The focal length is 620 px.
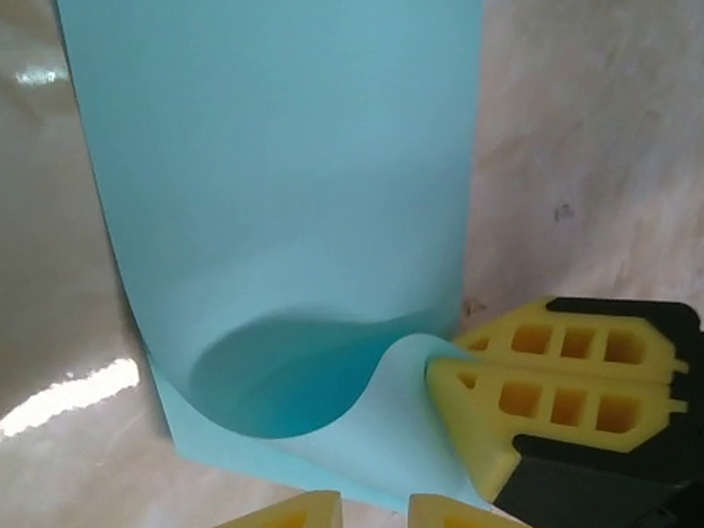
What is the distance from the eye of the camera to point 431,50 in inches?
5.67

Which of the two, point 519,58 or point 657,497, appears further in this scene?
point 519,58

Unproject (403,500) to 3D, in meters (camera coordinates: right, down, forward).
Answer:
(0.014, 0.066, 0.169)

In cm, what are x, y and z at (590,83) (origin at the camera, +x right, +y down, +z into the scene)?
(7.8, -5.9, 20.2)

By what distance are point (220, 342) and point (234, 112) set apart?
0.146 ft

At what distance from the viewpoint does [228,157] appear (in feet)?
0.372

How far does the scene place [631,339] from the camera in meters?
0.148

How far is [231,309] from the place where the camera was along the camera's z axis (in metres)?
0.123

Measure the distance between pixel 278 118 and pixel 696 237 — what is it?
298 mm

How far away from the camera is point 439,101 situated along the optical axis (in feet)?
0.494

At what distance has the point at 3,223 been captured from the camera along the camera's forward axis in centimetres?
9.0

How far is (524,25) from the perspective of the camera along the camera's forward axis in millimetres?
167

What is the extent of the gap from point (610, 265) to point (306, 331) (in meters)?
0.169

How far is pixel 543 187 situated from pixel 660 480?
0.340 ft

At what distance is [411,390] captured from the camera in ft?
0.507

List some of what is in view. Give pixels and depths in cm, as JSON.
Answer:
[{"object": "curled sheet", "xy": [289, 151], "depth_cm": 12.3}]

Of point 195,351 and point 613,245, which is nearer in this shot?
point 195,351

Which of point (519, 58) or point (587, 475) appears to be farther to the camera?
point (519, 58)
